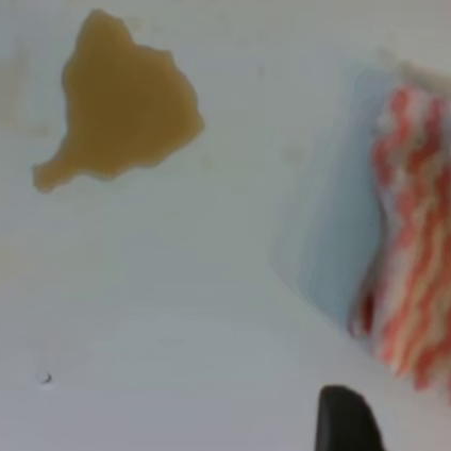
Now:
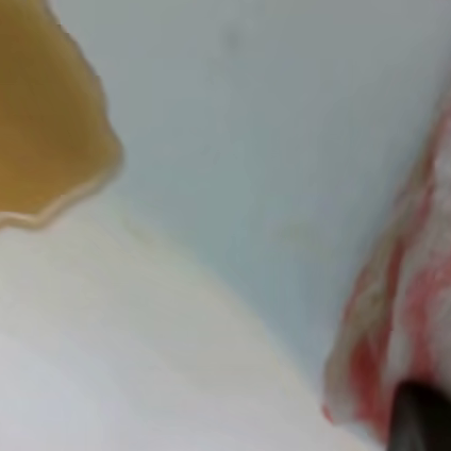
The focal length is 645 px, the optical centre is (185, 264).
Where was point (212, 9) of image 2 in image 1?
[235, 44]
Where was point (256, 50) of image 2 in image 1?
[257, 61]
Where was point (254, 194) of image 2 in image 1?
[256, 134]
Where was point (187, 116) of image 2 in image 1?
[221, 95]
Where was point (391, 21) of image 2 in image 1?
[320, 48]
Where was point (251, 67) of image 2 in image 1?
[254, 70]
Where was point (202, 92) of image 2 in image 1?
[230, 82]
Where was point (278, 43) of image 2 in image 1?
[267, 58]
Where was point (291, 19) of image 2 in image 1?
[274, 48]
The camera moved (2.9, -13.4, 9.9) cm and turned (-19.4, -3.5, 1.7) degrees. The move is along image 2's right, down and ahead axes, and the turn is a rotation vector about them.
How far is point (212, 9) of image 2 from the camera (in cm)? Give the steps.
Same point in image 1: (235, 44)
Lens distortion: small
With the camera's turn undone = (235, 44) rotated by (19.4, 3.5, -1.7) degrees = (278, -250)
Parallax in y = -250 - 9 = -259 px
Pixels from centre = -250 - 264 = -514 px
Depth = (focal length × move down - pixels from centre × move ahead) / parallax = (645 × (-13.4) - (-514) × 9.9) / (-259) = (-8643 - (-5088.6)) / (-259) = -3554.4 / (-259) = 13.7 cm
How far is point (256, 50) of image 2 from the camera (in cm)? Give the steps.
Same point in image 1: (257, 61)
Lens distortion: small
With the camera's turn undone = (257, 61) rotated by (19.4, 3.5, -1.7) degrees = (305, -227)
Parallax in y = -227 - 50 = -277 px
Pixels from centre = -227 - 264 = -491 px
Depth = (focal length × move down - pixels from centre × move ahead) / parallax = (645 × (-13.4) - (-491) × 9.9) / (-277) = (-8643 - (-4860.9)) / (-277) = -3782.1 / (-277) = 13.7 cm
